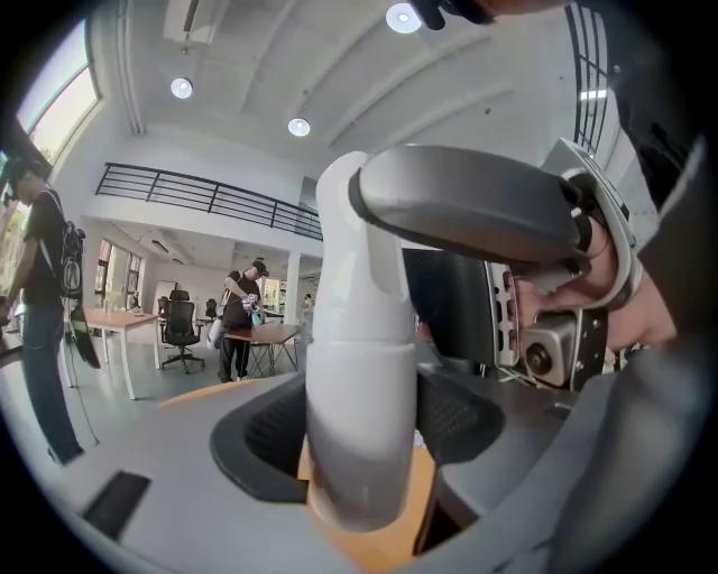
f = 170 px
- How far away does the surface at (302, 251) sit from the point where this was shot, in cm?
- 524.8 cm
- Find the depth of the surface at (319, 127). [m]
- 4.546 m
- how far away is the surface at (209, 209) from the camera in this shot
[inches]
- 135.5 in
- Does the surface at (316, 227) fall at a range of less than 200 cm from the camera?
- No
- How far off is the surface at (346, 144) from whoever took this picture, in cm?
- 538.5 cm
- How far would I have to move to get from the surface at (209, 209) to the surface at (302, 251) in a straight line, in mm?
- 2990 mm
